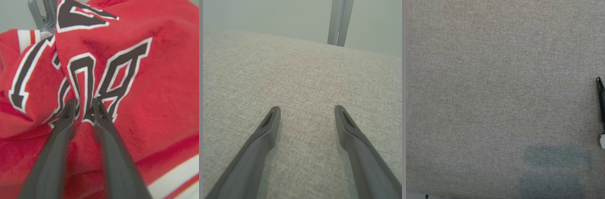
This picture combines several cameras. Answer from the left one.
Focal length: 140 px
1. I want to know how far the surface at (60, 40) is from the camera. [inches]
3.6 in or so.
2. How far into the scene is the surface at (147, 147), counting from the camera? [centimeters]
Approximately 9.4 cm.
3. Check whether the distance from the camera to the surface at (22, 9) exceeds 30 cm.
Yes.
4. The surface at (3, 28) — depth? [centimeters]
The camera is 48.7 cm from the surface at (3, 28).
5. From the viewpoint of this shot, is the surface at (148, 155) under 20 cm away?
Yes.
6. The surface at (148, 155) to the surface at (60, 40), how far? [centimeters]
10.0 cm or so.
